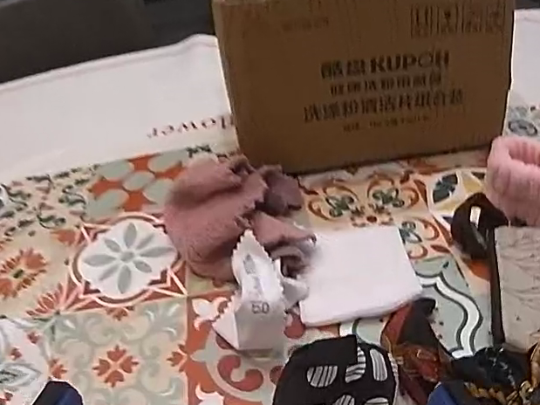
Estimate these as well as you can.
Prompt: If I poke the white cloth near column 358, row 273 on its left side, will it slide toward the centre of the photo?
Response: no

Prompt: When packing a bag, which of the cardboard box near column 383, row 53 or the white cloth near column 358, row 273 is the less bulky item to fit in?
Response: the white cloth

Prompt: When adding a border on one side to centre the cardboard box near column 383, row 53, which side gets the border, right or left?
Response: right

